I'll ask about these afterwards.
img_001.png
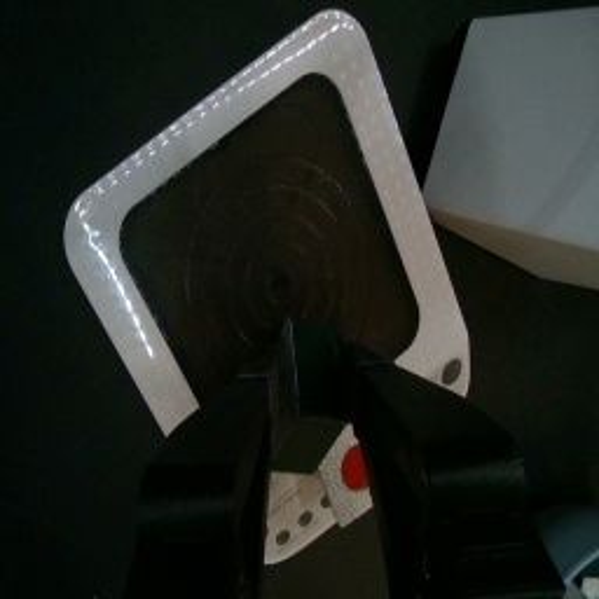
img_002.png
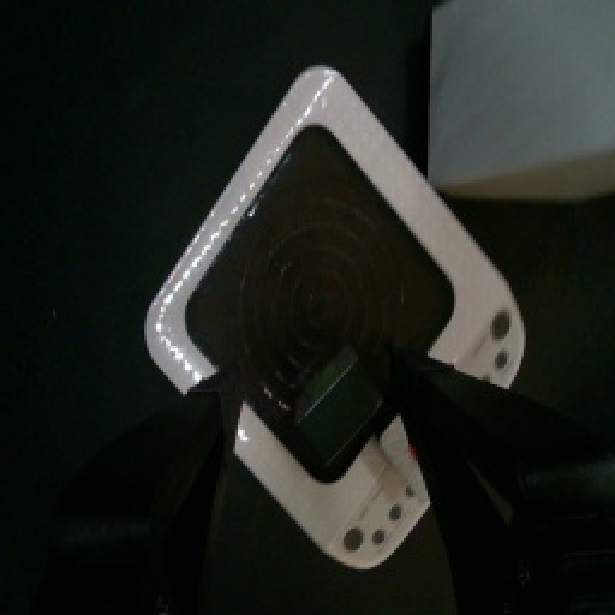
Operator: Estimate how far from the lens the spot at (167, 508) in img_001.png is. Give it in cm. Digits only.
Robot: 6.9
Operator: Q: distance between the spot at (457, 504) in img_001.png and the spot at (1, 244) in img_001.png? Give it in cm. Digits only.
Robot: 17.8
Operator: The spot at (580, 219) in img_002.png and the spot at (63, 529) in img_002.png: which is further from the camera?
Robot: spot at (580, 219) in img_002.png
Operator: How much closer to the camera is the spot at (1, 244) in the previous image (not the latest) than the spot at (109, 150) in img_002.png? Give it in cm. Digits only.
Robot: 4.8
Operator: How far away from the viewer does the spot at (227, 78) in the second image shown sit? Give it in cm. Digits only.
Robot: 19.4
